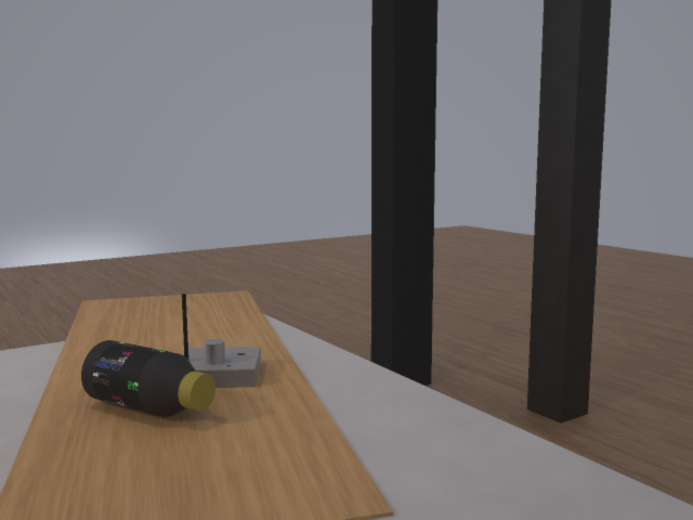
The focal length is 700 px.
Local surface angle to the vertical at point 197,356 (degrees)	90
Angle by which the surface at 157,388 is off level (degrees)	79
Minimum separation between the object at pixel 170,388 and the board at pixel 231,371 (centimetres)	2.2
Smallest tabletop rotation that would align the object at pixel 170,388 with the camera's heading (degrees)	59
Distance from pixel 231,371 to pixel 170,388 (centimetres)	9.6
